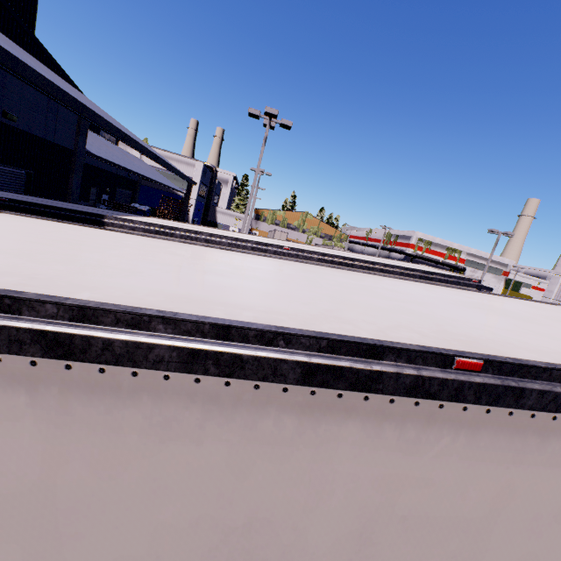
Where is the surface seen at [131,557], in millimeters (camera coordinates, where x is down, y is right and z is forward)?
(1253, -677, 1271)

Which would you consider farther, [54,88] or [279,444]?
[54,88]

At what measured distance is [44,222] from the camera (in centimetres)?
316

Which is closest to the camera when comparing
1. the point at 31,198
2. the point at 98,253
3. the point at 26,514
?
the point at 26,514

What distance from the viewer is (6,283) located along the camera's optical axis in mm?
1144

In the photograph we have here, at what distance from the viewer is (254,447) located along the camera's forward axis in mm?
1217

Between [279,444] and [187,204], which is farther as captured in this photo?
[187,204]

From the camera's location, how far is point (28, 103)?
11148 mm

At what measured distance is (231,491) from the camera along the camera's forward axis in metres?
1.25

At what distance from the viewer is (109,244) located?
8.23ft

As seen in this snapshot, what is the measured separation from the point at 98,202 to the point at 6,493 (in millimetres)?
34118

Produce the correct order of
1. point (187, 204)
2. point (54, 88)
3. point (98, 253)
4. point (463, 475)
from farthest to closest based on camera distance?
point (187, 204), point (54, 88), point (98, 253), point (463, 475)

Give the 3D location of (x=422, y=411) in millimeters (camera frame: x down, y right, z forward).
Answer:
(591, 642, 1265)

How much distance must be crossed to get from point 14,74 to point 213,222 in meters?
44.9

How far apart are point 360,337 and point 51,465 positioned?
4.50 feet

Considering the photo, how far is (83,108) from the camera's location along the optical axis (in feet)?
17.1

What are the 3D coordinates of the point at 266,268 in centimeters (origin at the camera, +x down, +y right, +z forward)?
(-12, -14, 274)

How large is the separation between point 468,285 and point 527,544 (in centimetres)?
618

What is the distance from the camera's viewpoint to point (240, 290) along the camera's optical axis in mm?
1718

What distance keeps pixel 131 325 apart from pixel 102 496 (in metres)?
0.77

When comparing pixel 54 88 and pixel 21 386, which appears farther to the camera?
pixel 54 88

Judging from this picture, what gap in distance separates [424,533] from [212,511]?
1.07m

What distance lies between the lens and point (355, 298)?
210cm
